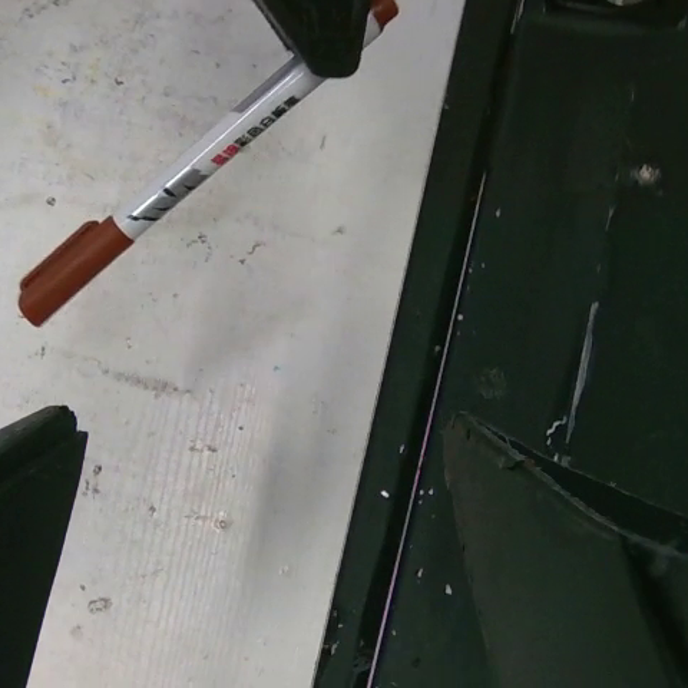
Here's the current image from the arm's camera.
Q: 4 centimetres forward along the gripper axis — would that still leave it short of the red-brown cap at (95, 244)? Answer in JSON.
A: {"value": true}
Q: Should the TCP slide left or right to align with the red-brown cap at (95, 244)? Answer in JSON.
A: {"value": "left"}
